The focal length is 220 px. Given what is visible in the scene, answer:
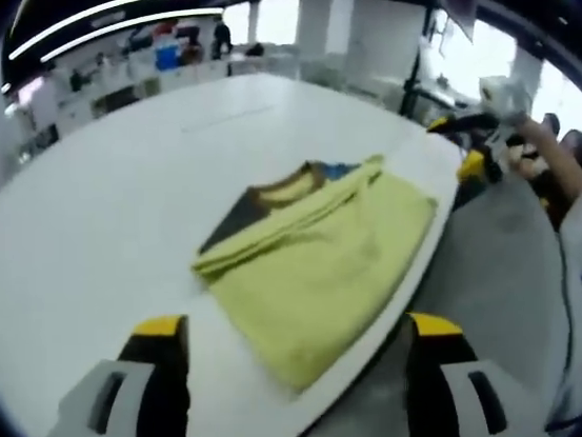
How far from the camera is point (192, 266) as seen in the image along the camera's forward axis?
0.674ft

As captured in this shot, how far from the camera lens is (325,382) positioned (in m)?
0.16

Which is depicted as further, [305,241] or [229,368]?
[305,241]

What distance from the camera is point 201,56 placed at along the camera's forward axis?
1.89m

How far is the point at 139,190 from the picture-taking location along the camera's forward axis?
1.053 ft

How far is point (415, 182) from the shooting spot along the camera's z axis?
405 mm

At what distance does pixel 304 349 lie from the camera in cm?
17.8

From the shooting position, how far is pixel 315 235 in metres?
0.27

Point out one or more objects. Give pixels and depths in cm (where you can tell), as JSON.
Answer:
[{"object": "folded yellow-green garment", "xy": [318, 261], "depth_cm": 24.6}, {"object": "white table", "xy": [88, 239]}]

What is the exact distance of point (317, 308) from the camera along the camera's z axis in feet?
0.68

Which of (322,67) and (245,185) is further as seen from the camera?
(322,67)

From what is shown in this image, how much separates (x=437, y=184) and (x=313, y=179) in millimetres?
289

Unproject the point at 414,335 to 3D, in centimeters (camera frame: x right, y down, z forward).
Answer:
(5.9, 5.5, 8.4)

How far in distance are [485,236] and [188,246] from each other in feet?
1.43

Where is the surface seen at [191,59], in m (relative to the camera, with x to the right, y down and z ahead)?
(-1.084, -1.721, 1.791)

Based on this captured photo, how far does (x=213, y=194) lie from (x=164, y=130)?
1.143 feet

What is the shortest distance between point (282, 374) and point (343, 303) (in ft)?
0.30

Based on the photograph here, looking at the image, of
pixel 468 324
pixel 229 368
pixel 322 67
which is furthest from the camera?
pixel 322 67
